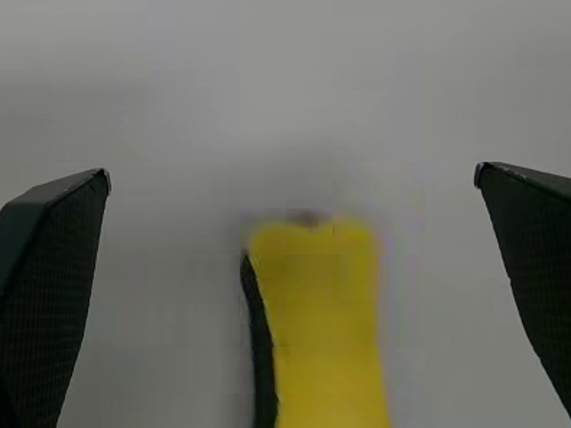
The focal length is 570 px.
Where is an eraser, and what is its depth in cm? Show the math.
Location: (321, 349)
Edges: (252, 355), (379, 350)
Apparent size = √((379 − 252)² + (355 − 350)²) = 127 px
Actual size ≈ 3.5 cm
Distance from the camera = focal length × actual size ÷ apparent size = 570 × 3.5 ÷ 127 = 15.7 cm
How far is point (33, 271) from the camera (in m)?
0.07
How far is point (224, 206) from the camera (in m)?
0.19
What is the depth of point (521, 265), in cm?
9.1
